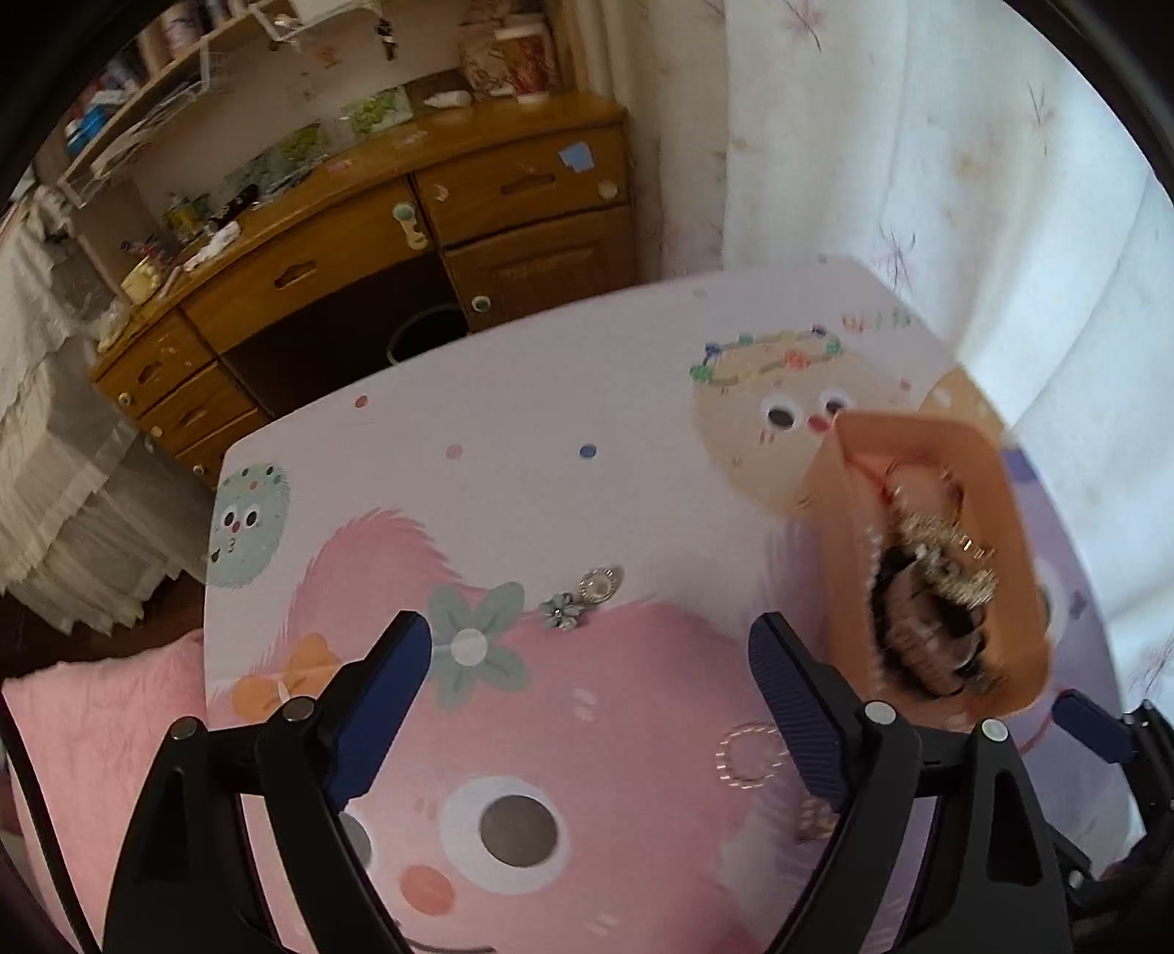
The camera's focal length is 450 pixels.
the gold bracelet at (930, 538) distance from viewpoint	19.9 centimetres
